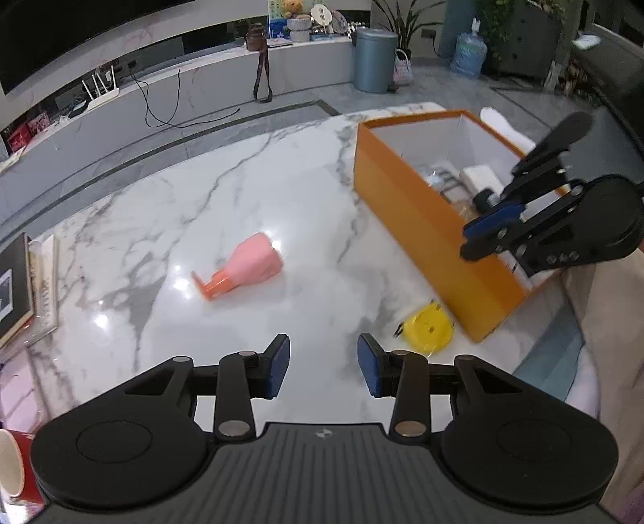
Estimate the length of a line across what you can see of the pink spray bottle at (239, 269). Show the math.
True span ≈ 10.0 cm
Edges: (201, 294), (274, 248)
Span in pixels = √((274 - 201)² + (294 - 248)²) = 86 px
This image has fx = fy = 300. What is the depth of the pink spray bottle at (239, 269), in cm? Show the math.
Depth = focal length · true span / span in pixels = 300 · 10.0 / 86 = 34.9 cm
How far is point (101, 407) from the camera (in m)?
0.055
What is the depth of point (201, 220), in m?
0.420
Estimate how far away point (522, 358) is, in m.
0.299
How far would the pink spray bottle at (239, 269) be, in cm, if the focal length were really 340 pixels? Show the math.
Depth = focal length · true span / span in pixels = 340 · 10.0 / 86 = 39.5 cm
